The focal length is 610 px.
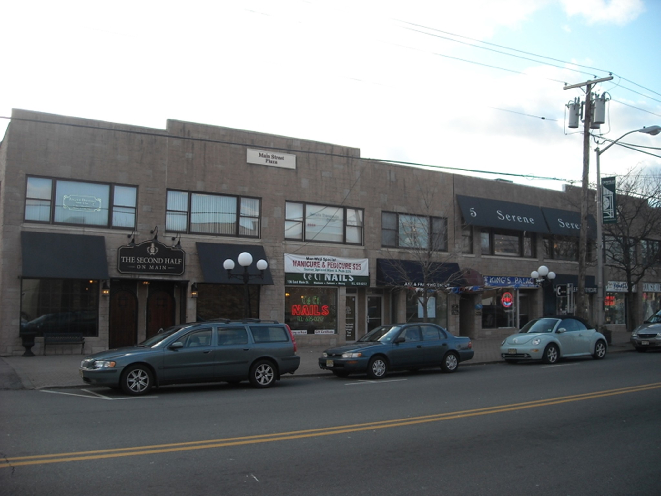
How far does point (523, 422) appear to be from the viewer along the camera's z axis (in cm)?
950

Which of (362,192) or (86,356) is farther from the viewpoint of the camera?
(362,192)

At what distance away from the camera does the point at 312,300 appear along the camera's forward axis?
81.8 ft

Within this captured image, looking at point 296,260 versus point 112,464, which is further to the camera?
point 296,260

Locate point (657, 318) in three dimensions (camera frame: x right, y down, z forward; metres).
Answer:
(13.94, 3.02, 25.89)

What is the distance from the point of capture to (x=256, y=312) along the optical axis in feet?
77.4

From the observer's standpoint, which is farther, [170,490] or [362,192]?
[362,192]

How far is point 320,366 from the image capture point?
16703mm

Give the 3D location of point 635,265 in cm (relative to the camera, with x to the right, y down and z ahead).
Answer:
(1480, 85, 2947)

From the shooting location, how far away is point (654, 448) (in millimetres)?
7910

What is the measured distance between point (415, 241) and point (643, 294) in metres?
20.1

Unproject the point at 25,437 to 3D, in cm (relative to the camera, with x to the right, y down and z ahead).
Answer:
(-413, 256, 823)

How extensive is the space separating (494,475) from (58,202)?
706 inches

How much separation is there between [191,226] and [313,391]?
10952 millimetres

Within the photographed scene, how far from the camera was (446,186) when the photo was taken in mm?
28844

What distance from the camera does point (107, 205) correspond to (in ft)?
69.4

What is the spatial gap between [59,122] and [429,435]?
56.2ft

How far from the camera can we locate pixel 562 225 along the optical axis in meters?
32.3

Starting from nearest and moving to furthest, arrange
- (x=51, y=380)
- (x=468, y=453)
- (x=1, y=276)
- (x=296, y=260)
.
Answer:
(x=468, y=453) → (x=51, y=380) → (x=1, y=276) → (x=296, y=260)

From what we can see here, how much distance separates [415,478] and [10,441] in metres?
5.29

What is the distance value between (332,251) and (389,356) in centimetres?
949

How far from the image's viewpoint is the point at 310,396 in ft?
41.7

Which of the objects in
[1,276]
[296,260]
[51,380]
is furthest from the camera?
[296,260]
